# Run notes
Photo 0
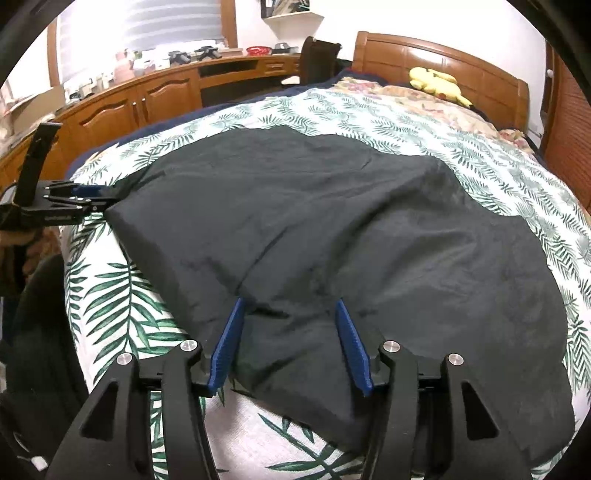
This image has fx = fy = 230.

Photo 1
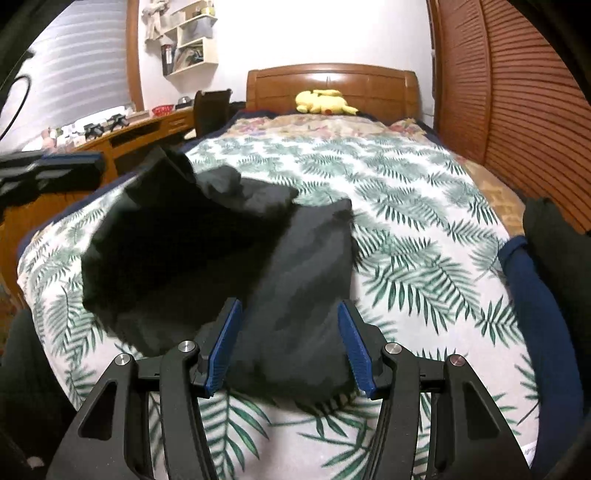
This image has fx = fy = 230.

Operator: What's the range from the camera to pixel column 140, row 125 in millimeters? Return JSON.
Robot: {"result_mm": 1219}
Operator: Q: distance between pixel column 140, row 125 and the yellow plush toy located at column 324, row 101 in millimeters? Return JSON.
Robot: {"result_mm": 1364}
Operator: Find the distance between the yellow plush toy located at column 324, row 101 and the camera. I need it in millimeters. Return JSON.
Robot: {"result_mm": 1409}
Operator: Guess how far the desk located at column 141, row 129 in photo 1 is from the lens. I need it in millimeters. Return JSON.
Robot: {"result_mm": 1260}
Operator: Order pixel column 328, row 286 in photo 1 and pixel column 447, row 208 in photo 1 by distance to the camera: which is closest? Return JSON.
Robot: {"result": "pixel column 328, row 286 in photo 1"}
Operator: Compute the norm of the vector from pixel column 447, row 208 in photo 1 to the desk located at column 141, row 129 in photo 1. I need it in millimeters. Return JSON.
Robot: {"result_mm": 1841}
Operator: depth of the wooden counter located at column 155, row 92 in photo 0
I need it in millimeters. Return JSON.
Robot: {"result_mm": 824}
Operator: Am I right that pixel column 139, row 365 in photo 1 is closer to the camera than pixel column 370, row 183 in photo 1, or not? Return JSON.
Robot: {"result": true}
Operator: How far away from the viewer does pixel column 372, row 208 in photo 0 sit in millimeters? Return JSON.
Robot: {"result_mm": 152}
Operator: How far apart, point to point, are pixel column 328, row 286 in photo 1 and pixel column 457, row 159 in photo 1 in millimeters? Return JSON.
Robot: {"result_mm": 614}
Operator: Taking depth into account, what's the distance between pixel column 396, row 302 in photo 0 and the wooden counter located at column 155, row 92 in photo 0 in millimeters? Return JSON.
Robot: {"result_mm": 1319}
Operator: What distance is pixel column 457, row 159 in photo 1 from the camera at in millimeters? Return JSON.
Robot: {"result_mm": 493}
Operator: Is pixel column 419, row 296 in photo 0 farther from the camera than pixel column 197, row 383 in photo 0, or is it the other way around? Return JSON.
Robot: {"result": "pixel column 419, row 296 in photo 0"}
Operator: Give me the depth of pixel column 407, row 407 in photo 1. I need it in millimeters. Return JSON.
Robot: {"result_mm": 46}
